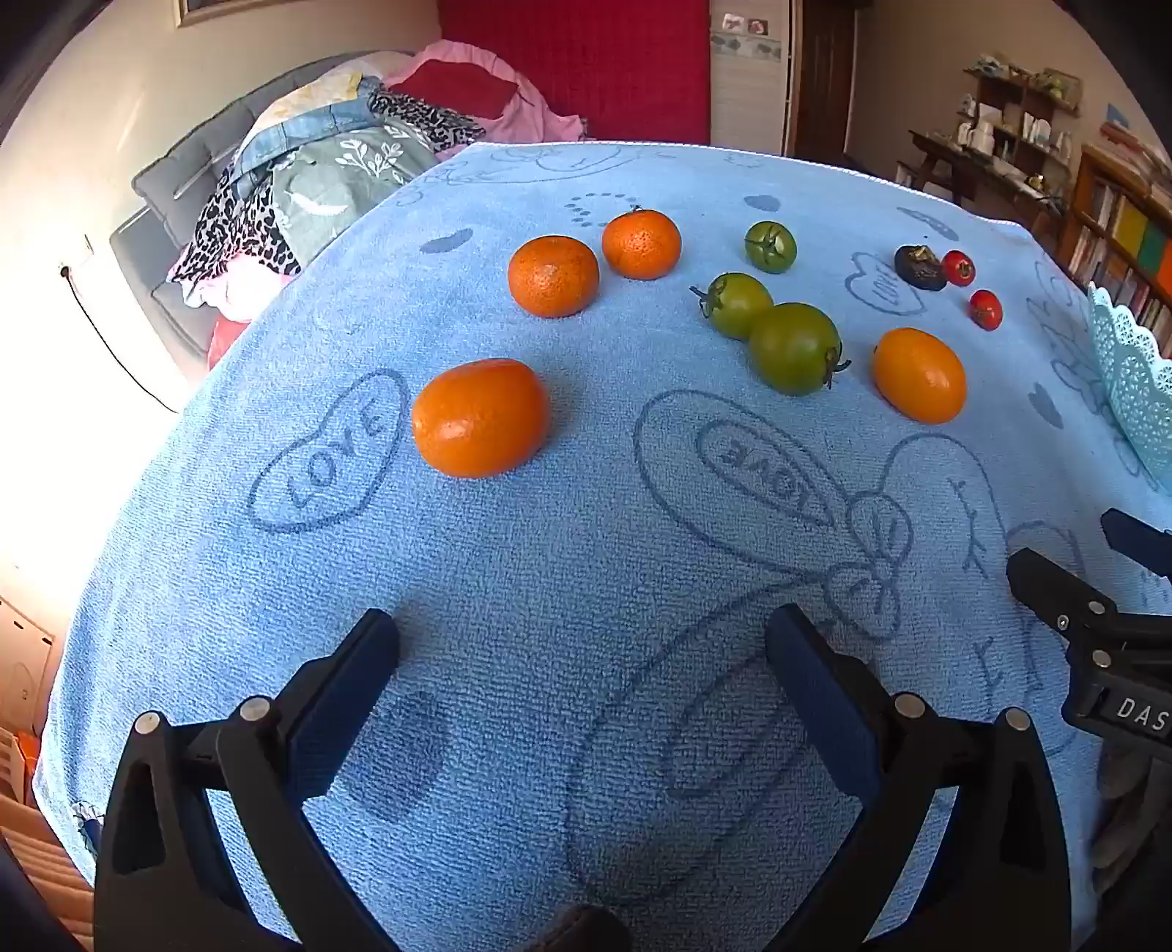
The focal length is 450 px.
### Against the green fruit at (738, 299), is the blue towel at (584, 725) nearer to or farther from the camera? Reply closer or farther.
closer

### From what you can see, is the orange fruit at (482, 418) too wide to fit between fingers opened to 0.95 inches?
Yes

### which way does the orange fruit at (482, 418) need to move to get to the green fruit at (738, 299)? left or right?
right

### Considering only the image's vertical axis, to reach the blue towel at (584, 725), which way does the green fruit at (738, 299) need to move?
down

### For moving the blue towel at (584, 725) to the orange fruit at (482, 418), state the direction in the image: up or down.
up

